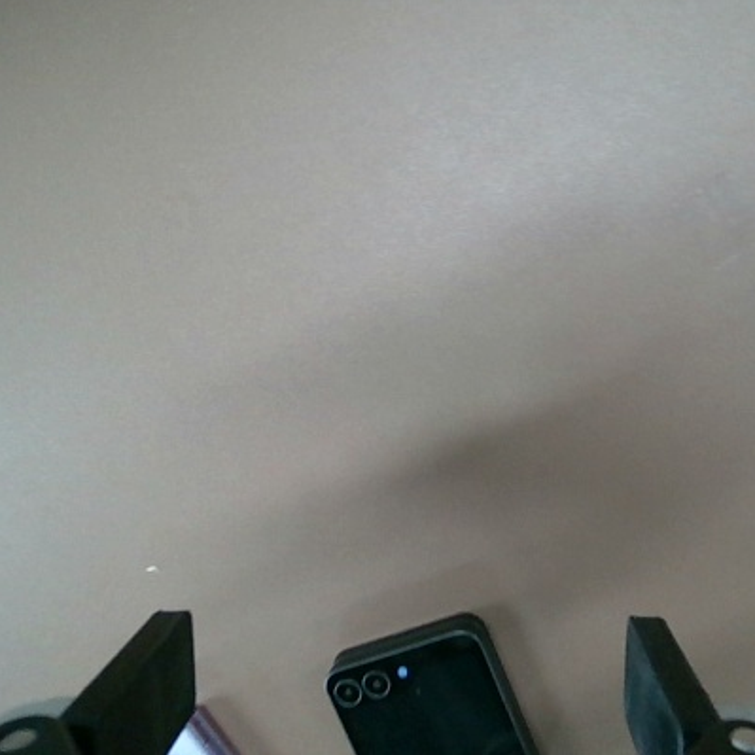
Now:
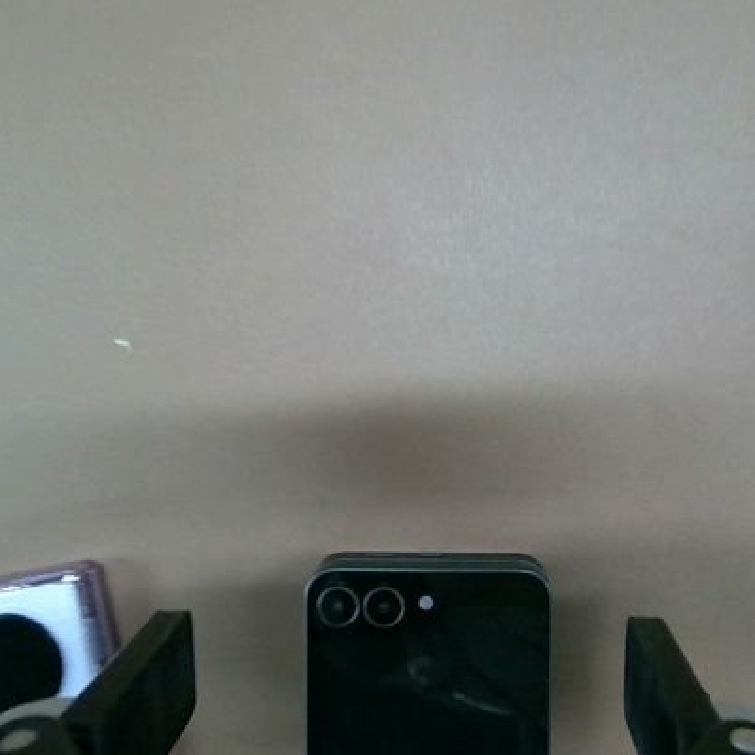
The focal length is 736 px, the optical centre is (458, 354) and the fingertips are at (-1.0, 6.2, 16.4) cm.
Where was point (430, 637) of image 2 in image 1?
[414, 692]
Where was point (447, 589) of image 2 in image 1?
[413, 659]
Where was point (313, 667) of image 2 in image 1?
[349, 733]
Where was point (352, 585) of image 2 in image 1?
[352, 676]
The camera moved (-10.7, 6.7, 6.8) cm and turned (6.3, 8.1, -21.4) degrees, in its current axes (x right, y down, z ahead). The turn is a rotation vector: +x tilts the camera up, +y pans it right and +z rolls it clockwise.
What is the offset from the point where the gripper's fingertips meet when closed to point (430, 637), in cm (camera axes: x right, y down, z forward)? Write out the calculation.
Same point in image 1: (414, 692)
Lens distortion: small
Without the rotation = (414, 692) rotated by (-6.3, -8.1, 21.4) degrees = (156, 742)
Parallax in x = 156 − 430 = -274 px
Pixels from centre = 156 − 458 = -302 px
Depth = (focal length × move right − pixels from centre × move ahead) ÷ parallax = (736 × (-10.7) − (-302) × 6.8) ÷ (-274) = (-7875.2 − (-2053.6)) ÷ (-274) = -5821.6 ÷ (-274) = 21.2 cm
Right of the camera = (x − centre x) × depth ÷ focal length = (430 − 458) × 21.2 ÷ 736 = -0.8 cm
Down from the camera = (y − centre y) × depth ÷ focal length = (637 − 354) × 21.2 ÷ 736 = 8.2 cm
Offset = (right, down, depth) − fingertips = (-0.8, 8.2, 21.2) − (-1.0, 6.2, 16.4) = (0.2, 2.0, 4.8) cm
Would closing now pinch that exact spot? no
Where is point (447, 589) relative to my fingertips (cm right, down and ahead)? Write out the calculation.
Same point in image 1: (413, 659)
Lens distortion: small
Without the rotation = (413, 659) rotated by (-6.3, -8.1, 21.4) degrees = (170, 707)
Parallax in x = 170 − 447 = -277 px
Pixels from centre = 170 − 458 = -288 px
Depth = (focal length × move right − pixels from centre × move ahead) ÷ parallax = (736 × (-10.7) − (-288) × 6.8) ÷ (-277) = (-7875.2 − (-1958.4)) ÷ (-277) = -5916.8 ÷ (-277) = 21.4 cm
Right of the camera = (x − centre x) × depth ÷ focal length = (447 − 458) × 21.4 ÷ 736 = -0.3 cm
Down from the camera = (y − centre y) × depth ÷ focal length = (589 − 354) × 21.4 ÷ 736 = 6.8 cm
Offset = (right, down, depth) − fingertips = (-0.3, 6.8, 21.4) − (-1.0, 6.2, 16.4) = (0.7, 0.6, 5.0) cm
Would closing now pinch that exact spot? no
